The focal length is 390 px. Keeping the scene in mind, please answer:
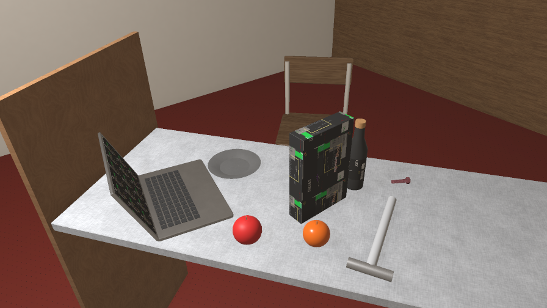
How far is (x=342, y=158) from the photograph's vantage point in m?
1.11

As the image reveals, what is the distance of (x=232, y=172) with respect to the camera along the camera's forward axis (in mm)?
1327

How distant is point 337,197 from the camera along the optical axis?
118.0 cm

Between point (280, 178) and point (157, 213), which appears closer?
point (157, 213)

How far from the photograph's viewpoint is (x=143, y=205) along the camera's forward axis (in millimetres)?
1128

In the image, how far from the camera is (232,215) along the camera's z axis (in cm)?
114.2

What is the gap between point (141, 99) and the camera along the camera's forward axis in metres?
1.49

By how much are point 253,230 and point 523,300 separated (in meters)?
0.65

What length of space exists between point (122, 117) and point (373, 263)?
0.97 m

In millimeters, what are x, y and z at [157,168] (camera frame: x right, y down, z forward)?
(-403, 50, 1365)

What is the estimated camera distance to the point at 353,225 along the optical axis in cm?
110.8

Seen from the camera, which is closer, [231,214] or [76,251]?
[231,214]

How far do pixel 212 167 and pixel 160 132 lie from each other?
36.8 cm

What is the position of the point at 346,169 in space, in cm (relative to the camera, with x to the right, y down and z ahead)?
(21.2, 4.5, 114.6)

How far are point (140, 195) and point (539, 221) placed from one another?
45.14 inches

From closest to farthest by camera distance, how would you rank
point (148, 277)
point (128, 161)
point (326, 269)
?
point (326, 269) → point (128, 161) → point (148, 277)

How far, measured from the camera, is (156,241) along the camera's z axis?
107.2cm
